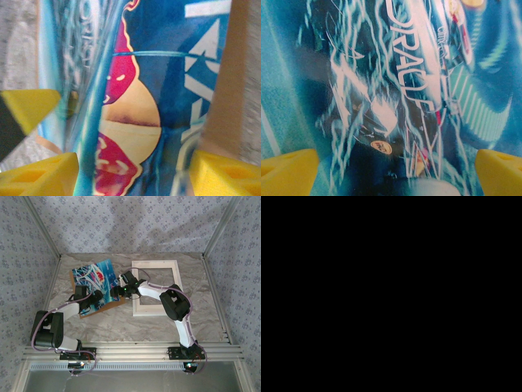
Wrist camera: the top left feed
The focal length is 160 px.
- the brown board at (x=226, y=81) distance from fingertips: 3.0 in
